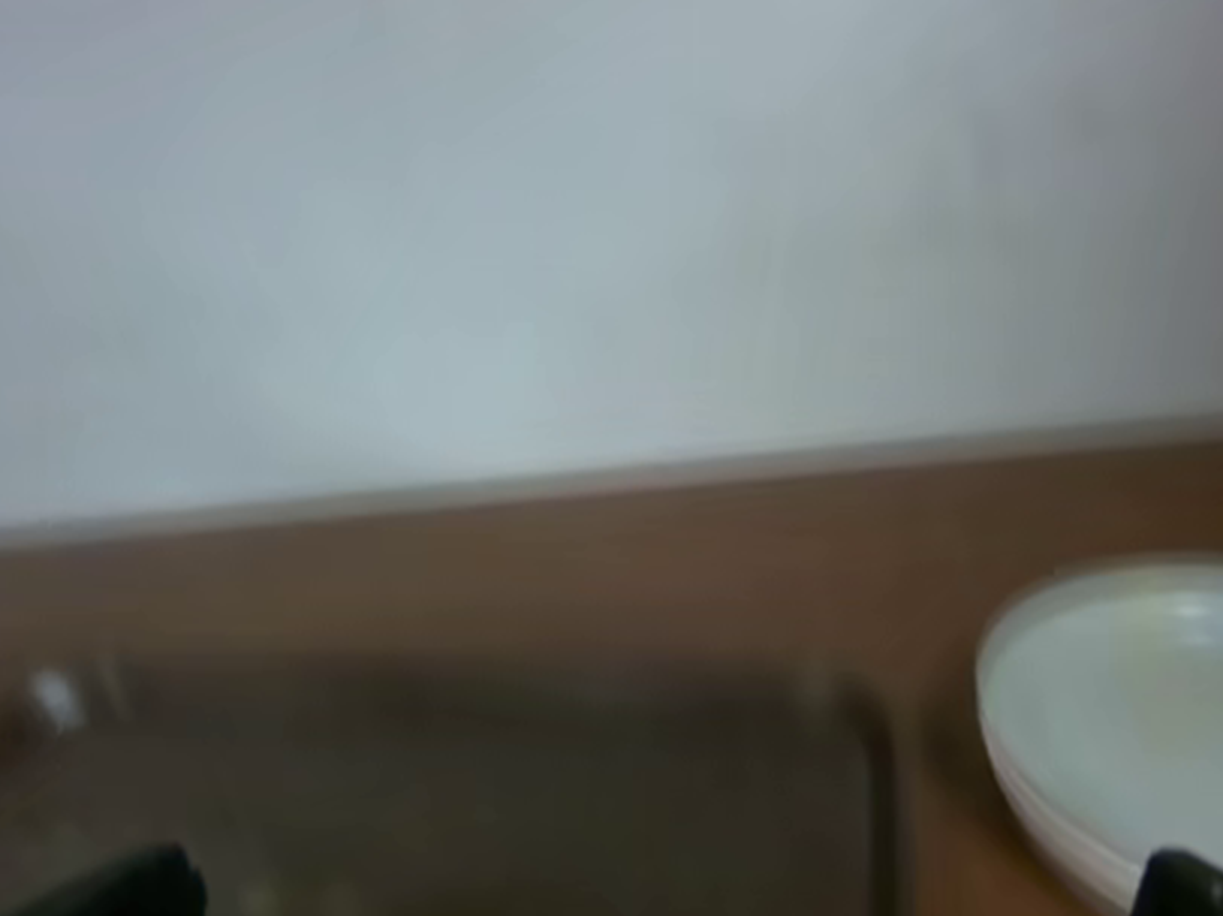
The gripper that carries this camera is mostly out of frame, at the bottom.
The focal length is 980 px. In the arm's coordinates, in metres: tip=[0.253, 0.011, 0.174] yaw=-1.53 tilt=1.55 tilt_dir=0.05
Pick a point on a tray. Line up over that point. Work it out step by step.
Tray: at (486, 872)
Where the gripper would land: below the picture
Error right in the picture ≈ -0.087 m
Error up in the picture ≈ 0.189 m
Picture right, in the arm's axes = (cos(yaw), sin(yaw)) = (cos(-1.53), sin(-1.53)) = (0.041, -0.999)
Picture up, in the arm's axes = (-sin(yaw), cos(yaw)) = (0.999, 0.041)
Move = error right * picture right + error up * picture up = -0.087 * (0.041, -0.999) + 0.189 * (0.999, 0.041) = (0.185, 0.095) m
Goal = tip + move = (0.253, 0.011) + (0.185, 0.095) = (0.438, 0.106) m
Length of the move = sqrt(0.185^2 + 0.095^2) = 0.208 m
Already lined up (within 0.02 m)? 0.208 >= 0.02, so no
